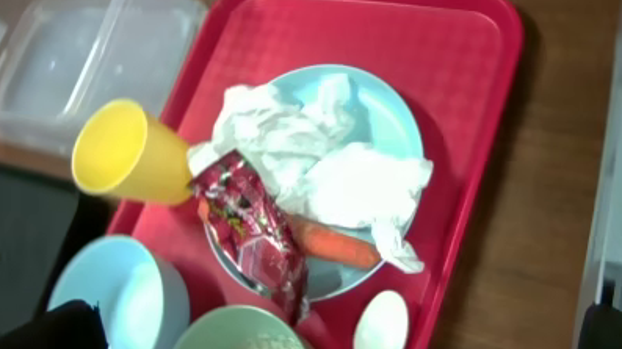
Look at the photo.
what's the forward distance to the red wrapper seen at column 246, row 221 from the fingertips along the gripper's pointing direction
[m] Roughly 0.236 m ahead of the tips.
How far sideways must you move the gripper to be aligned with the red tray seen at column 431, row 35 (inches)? Around 2.8 in right.
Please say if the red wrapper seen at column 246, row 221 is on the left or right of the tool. Left, judging by the image.
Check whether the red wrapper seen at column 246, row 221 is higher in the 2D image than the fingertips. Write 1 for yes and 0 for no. 1.
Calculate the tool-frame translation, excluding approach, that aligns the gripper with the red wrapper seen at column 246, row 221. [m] It's 0.067 m left and 0.133 m down.
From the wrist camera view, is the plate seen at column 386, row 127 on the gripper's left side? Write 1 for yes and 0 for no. 0
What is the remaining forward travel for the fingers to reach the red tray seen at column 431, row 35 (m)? Close to 0.331 m.
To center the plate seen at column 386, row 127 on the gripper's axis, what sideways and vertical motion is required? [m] The gripper should go 0.034 m right and 0.078 m down.
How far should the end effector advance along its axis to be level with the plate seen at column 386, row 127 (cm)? Roughly 28.1 cm.
